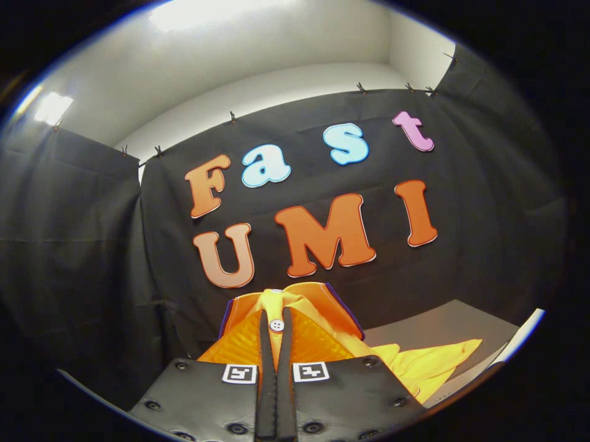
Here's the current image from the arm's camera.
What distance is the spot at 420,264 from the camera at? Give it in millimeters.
826
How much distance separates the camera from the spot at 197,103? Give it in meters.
1.543
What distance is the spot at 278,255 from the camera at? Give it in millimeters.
924
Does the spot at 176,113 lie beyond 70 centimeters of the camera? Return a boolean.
true
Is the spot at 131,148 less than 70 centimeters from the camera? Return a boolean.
false
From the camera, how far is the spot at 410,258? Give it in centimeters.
83.9
